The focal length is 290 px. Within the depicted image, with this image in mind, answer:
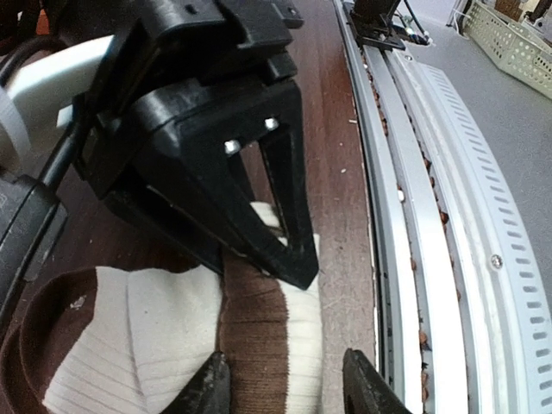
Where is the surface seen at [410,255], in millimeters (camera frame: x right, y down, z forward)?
(72, 23, 155)

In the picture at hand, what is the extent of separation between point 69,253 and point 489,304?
0.25 metres

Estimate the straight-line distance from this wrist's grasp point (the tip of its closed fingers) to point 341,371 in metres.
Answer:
0.04

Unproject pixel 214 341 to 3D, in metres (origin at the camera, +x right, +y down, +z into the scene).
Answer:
(-0.028, 0.051, 0.107)

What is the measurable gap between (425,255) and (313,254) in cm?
8.3

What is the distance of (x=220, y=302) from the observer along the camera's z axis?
0.380 ft

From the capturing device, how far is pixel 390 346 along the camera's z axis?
127 millimetres

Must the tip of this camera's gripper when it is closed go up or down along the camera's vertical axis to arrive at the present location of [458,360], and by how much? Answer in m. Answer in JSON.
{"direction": "down", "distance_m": 0.025}

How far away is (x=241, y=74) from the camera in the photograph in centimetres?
7.9

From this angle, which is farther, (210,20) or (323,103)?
(323,103)

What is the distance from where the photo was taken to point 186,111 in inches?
2.56

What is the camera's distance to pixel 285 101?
94mm

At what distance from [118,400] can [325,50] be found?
354 mm

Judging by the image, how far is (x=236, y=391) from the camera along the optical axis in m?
0.09

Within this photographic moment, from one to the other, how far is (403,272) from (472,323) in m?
0.05

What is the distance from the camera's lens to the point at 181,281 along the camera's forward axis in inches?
4.70

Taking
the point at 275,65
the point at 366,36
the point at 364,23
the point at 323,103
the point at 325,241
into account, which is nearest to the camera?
the point at 275,65

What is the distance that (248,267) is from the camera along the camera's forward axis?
10.6cm

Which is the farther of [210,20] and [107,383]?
[107,383]

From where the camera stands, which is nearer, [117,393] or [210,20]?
[210,20]

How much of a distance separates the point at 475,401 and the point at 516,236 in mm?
124

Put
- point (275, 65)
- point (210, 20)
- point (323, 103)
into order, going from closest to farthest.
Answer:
1. point (210, 20)
2. point (275, 65)
3. point (323, 103)

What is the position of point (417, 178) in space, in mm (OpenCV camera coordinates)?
(94, -26, 189)

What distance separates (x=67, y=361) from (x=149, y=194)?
0.277 feet

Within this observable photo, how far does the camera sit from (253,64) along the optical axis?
7.6 centimetres

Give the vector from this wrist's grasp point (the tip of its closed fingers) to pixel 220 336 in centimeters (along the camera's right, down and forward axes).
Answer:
(-2.6, -0.4, 1.3)

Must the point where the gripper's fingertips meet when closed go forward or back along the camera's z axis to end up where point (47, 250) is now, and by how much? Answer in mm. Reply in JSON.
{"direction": "back", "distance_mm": 43}
